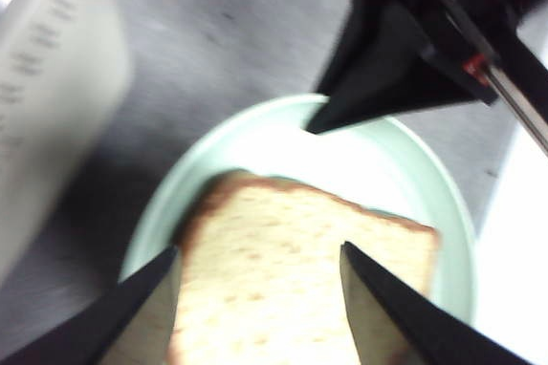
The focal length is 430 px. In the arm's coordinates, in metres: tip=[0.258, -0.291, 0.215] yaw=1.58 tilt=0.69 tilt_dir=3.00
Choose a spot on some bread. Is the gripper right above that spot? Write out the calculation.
Bread: pixel (274, 323)
Spot straight below the gripper: (246, 269)
Error right in the picture: about 0.012 m
Error up in the picture: about -0.021 m
Picture right, in the arm's axes = (cos(yaw), sin(yaw)) = (cos(1.58), sin(1.58)) = (-0.009, 1.000)
Picture up, in the arm's axes = (-sin(yaw), cos(yaw)) = (-1.000, -0.009)
Move = error right * picture right + error up * picture up = 0.012 * (-0.009, 1.000) + (-0.021) * (-1.000, -0.009) = (0.021, 0.012) m
New position = tip + move = (0.258, -0.291) + (0.021, 0.012) = (0.279, -0.279) m
Length of the move = sqrt(0.021^2 + 0.012^2) = 0.024 m
Lined up (within 0.02 m)? 0.024 >= 0.02, so no
